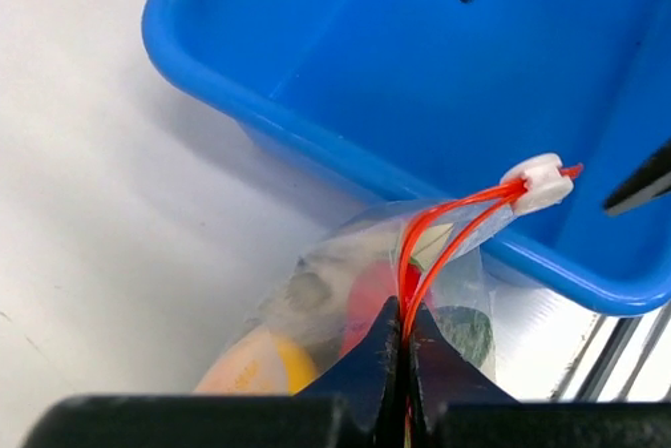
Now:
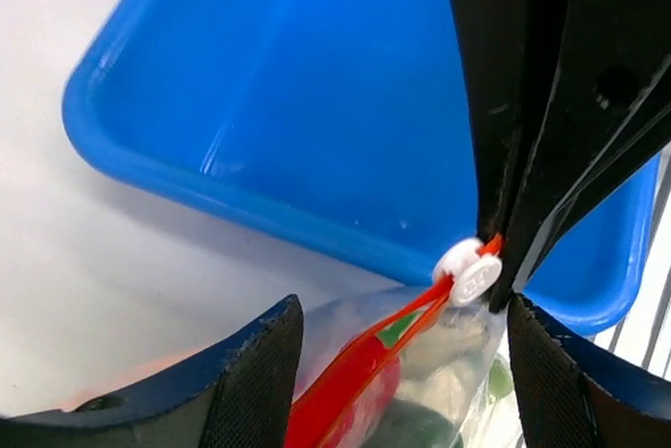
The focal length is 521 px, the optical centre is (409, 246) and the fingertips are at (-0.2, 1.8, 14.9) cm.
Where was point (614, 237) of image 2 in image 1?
[668, 224]
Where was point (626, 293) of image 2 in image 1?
out of view
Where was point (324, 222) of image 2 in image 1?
[373, 157]
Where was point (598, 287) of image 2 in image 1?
[643, 269]
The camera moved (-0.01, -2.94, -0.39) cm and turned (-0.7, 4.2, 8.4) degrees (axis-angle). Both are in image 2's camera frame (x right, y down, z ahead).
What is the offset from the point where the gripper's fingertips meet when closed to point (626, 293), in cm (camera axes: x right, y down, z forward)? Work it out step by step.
Same point in image 1: out of view, so can't triangulate
Depth ≈ 27.1 cm
Right of the camera = (x - centre x) * depth / focal length = (626 - 409) * 27.1 / 521 = 11.3 cm
Down from the camera = (y - centre y) * depth / focal length = (293 - 246) * 27.1 / 521 = 2.4 cm
Offset = (right, down, depth) - fingertips = (11.3, 2.4, 27.1) - (-0.2, 1.8, 14.9) = (11.5, 0.6, 12.2) cm
If I closed now, would that point be between the fingertips? no
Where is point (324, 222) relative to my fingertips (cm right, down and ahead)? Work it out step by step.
Same point in image 1: (373, 157)
Lens distortion: small
Without the rotation = (373, 157) rotated by (0.7, -4.2, -8.4) degrees = (321, 159)
Disparity in y = 159 - 222 = -63 px
Pixels from centre = 159 - 246 = -87 px
Depth = (focal length * move down - pixels from centre * move ahead) / disparity = (521 * (-2.94) - (-87) * (-0.39)) / (-63) = (-1531.74 - 33.93) / (-63) = -1565.67 / (-63) = 24.9 cm
Right of the camera = (x - centre x) * depth / focal length = (324 - 409) * 24.9 / 521 = -4.1 cm
Down from the camera = (y - centre y) * depth / focal length = (222 - 246) * 24.9 / 521 = -1.1 cm
Offset = (right, down, depth) - fingertips = (-4.1, -1.1, 24.9) - (-0.2, 1.8, 14.9) = (-3.9, -2.9, 10.0) cm
If I closed now, would that point be between the fingertips? no
